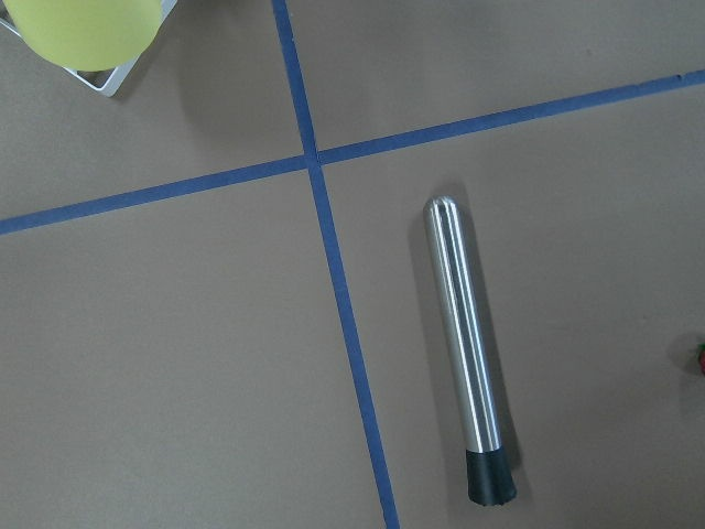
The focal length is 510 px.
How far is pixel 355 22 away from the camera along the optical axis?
0.356m

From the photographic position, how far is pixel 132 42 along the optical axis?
27.0 cm

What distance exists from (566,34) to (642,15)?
0.183ft

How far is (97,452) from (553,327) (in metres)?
0.334

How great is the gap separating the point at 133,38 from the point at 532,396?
0.336 metres

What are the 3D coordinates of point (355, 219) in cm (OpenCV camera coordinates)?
(0.2, -3.3, 35.9)

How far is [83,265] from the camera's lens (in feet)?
1.172

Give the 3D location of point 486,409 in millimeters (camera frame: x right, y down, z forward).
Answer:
(90, 96, 346)

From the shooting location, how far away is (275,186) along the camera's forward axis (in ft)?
1.174

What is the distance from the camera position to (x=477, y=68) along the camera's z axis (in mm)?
358

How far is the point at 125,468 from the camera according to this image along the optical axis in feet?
1.183

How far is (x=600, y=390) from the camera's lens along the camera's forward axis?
14.33 inches

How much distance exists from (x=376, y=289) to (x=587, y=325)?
15.2 cm

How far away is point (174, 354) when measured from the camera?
35.9 centimetres

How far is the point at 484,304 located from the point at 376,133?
14.2 cm

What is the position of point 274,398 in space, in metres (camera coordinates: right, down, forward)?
(-0.055, 0.092, 0.361)

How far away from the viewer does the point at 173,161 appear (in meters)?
0.356

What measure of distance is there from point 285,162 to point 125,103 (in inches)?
4.66
